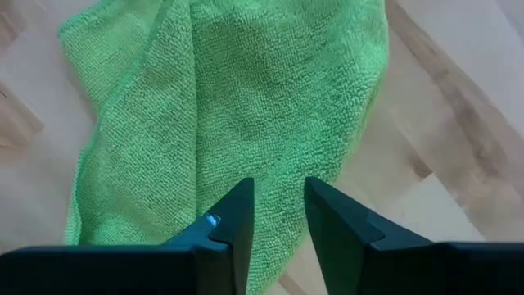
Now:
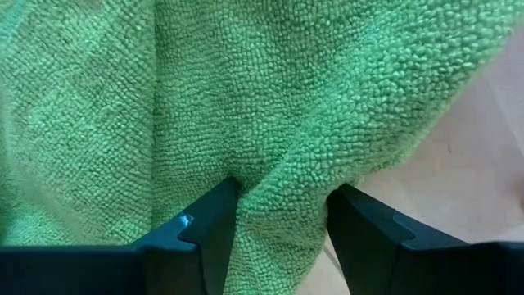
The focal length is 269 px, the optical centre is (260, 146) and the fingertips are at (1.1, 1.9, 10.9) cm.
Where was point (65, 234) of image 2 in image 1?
[138, 229]
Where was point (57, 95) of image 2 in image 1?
[139, 138]
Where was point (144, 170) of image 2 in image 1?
[192, 179]
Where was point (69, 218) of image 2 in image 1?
[145, 215]
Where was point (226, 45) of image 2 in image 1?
[238, 99]
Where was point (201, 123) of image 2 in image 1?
[224, 145]
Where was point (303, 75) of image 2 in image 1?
[284, 110]
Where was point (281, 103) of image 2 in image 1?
[273, 127]
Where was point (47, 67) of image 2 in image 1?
[132, 123]
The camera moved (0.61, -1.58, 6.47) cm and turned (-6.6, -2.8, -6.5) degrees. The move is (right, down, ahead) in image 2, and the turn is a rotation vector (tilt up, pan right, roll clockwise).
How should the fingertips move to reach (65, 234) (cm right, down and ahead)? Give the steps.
In image 1: (138, 229)
Lens distortion: small
Without the rotation = (138, 229) rotated by (6.6, 2.8, 6.5) degrees = (150, 182)
Parallax in x = 150 - 65 = 85 px
Pixels from centre = 150 - 260 = -110 px
Depth = (focal length * move right - pixels from centre * move ahead) / parallax = (269 * 0.61 - (-110) * 6.47) / 85 = (164.09 - (-711.7)) / 85 = 875.79 / 85 = 10.3 cm
Right of the camera = (x - centre x) * depth / focal length = (65 - 260) * 10.3 / 269 = -7.5 cm
Down from the camera = (y - centre y) * depth / focal length = (234 - 146) * 10.3 / 269 = 3.4 cm
From the fingertips = (right, down, depth) - fingertips = (-7.5, 3.4, 10.3) - (1.1, 1.9, 10.9) = (-8.6, 1.5, -0.6) cm
Between the fingers? no
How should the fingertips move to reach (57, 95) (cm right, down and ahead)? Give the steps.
In image 1: (139, 138)
Lens distortion: small
Without the rotation = (139, 138) rotated by (6.6, 2.8, 6.5) degrees = (156, 94)
Parallax in x = 156 - 57 = 99 px
Pixels from centre = 156 - 260 = -104 px
Depth = (focal length * move right - pixels from centre * move ahead) / parallax = (269 * 0.61 - (-104) * 6.47) / 99 = (164.09 - (-672.88)) / 99 = 836.97 / 99 = 8.5 cm
Right of the camera = (x - centre x) * depth / focal length = (57 - 260) * 8.5 / 269 = -6.4 cm
Down from the camera = (y - centre y) * depth / focal length = (95 - 146) * 8.5 / 269 = -1.6 cm
From the fingertips = (right, down, depth) - fingertips = (-6.4, -1.6, 8.5) - (1.1, 1.9, 10.9) = (-7.5, -3.5, -2.4) cm
Between the fingers? no
